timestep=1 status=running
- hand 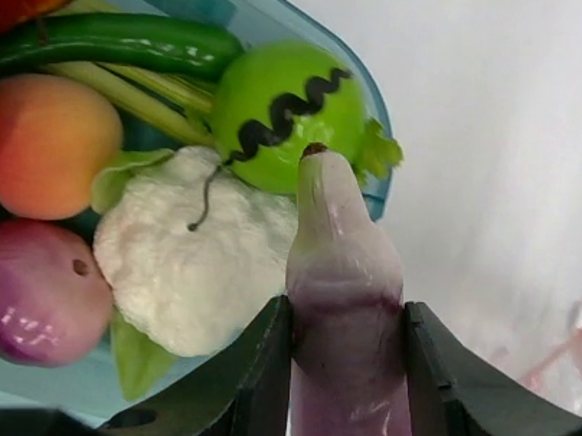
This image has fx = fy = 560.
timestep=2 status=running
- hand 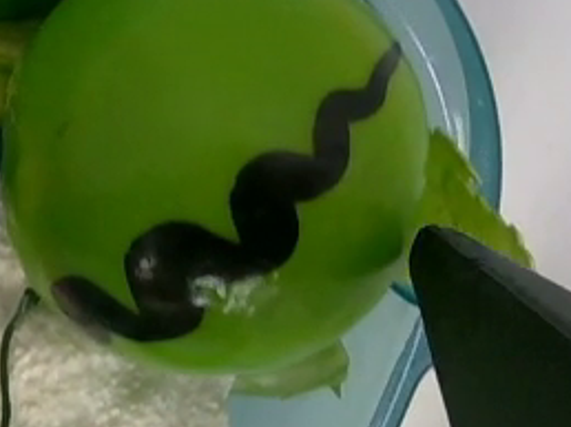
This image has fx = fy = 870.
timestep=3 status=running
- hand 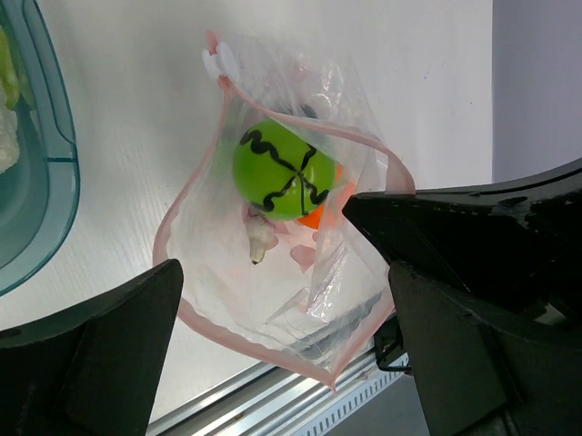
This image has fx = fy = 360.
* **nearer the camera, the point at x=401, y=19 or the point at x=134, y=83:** point at x=134, y=83
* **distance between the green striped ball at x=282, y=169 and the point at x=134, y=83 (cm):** 15
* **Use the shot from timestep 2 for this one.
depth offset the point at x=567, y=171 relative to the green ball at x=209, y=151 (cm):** 17
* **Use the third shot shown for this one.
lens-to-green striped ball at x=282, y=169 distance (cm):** 26
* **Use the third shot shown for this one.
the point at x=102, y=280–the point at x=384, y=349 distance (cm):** 41
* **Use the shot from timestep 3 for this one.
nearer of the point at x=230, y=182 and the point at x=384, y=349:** point at x=230, y=182
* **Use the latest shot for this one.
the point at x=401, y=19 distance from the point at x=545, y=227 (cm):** 42
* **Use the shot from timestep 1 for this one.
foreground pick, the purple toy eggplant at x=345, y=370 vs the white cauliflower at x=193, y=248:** purple toy eggplant
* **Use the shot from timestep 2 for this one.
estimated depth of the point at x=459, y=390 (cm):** 14
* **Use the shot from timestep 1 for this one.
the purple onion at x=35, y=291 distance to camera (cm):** 28
